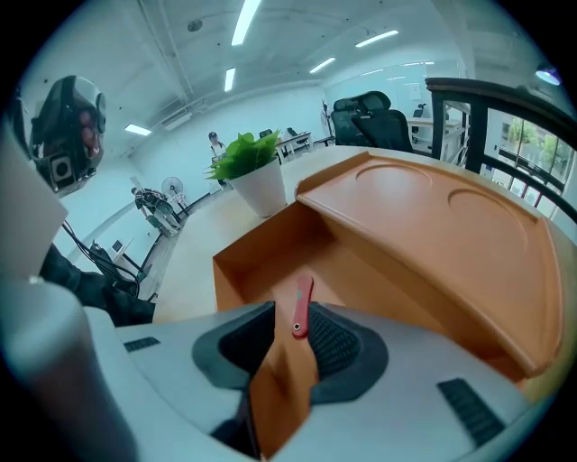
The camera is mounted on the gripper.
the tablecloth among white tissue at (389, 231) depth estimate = not in this picture
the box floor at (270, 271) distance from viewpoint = 6.7 inches
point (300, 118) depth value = 164.5 inches
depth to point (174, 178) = 140.0 inches
